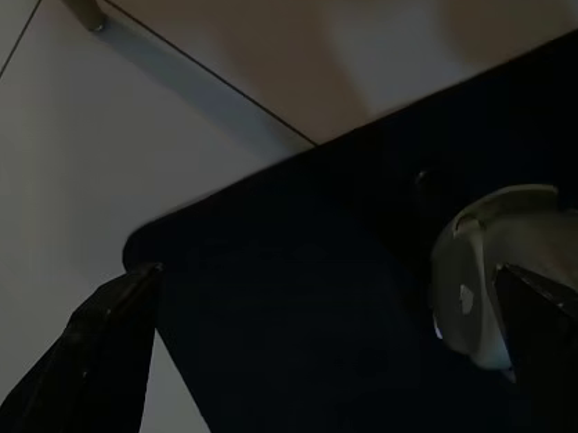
- depth of the point at (0, 65): 63.1 cm
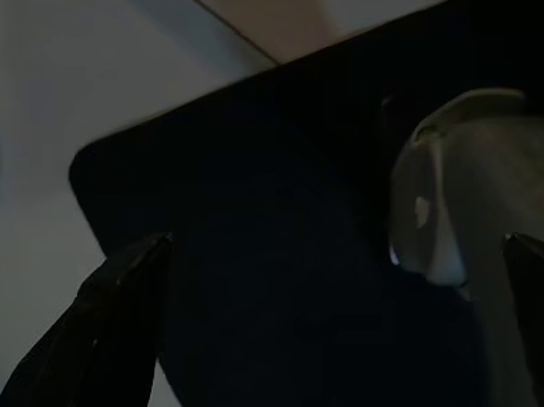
- depth of the point at (43, 263): 64.8 cm
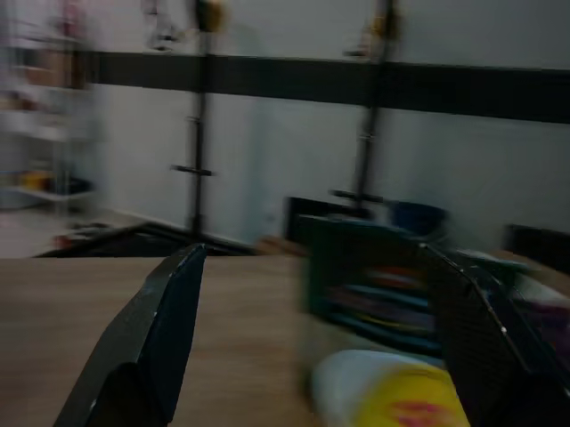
- depth of the point at (376, 356): 24.2 cm
